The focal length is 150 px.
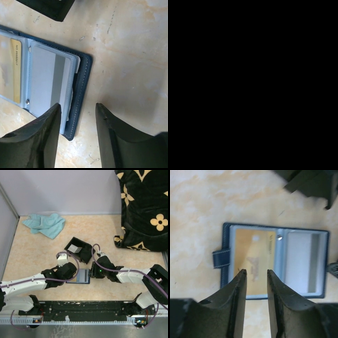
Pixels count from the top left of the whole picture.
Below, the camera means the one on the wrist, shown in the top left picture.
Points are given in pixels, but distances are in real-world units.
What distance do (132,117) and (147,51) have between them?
6.0cm

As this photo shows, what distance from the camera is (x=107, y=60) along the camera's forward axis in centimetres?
13.6

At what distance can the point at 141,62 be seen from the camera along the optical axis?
0.398ft

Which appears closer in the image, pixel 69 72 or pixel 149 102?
pixel 149 102

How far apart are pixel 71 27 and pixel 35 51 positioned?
0.165 ft

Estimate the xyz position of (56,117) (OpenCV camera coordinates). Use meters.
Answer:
(-0.021, 0.026, 0.115)

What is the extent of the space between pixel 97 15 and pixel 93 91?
0.229 feet

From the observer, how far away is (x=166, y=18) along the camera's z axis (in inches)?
4.15

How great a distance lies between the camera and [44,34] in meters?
0.166

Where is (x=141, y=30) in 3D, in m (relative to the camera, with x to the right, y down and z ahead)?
(0.044, -0.041, 0.116)

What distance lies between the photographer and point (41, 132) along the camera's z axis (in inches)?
3.11

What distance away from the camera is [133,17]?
116mm

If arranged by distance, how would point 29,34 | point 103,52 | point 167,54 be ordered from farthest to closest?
point 29,34 > point 103,52 > point 167,54

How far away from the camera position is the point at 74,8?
14.0cm

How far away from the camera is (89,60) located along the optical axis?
143 mm

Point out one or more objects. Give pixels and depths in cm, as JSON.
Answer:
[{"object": "grey-white credit card", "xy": [48, 80], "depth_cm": 16.7}]

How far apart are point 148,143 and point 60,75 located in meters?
0.124

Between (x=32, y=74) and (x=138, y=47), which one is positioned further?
(x=32, y=74)
